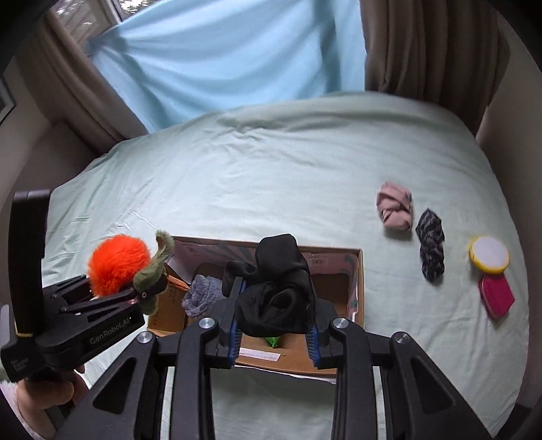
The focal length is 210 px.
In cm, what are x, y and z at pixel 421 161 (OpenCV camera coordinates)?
(36.9, -16.7, 39.1)

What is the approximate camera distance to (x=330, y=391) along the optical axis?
24.3cm

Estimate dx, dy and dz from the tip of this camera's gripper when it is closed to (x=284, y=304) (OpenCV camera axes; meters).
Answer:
(0.005, 0.000, -0.033)

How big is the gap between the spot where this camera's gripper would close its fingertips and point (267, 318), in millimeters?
37

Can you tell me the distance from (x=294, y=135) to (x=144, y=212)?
0.481 meters

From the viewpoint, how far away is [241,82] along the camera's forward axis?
29.42 inches

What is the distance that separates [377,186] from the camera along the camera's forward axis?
0.395 meters

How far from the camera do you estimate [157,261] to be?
0.518 feet

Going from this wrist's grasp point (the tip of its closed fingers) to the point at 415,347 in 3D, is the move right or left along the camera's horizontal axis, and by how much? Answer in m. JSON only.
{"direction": "right", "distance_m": 0.053}

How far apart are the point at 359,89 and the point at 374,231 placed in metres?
0.693

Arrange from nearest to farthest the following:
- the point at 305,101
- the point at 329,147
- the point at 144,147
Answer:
the point at 329,147 < the point at 305,101 < the point at 144,147

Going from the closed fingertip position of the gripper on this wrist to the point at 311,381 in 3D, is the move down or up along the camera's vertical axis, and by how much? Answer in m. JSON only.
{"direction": "down", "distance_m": 0.202}

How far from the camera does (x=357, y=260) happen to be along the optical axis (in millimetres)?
256

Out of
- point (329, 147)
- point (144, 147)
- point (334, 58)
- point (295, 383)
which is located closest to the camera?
point (295, 383)

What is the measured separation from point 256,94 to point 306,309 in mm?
969

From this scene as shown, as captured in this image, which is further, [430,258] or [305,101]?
[305,101]

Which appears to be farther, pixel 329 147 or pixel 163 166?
pixel 163 166

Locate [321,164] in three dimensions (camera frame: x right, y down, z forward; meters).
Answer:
(0.116, -0.152, 0.457)

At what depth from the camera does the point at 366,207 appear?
38.0 centimetres

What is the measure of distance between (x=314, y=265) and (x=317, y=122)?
16.29 inches

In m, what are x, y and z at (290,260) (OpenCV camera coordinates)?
(0.010, 0.016, 0.109)

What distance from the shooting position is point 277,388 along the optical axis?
0.264m

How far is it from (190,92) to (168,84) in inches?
5.23

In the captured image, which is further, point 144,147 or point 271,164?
point 144,147

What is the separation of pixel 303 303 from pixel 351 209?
0.335 m

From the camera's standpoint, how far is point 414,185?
37.2 cm

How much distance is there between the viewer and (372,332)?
0.276 meters
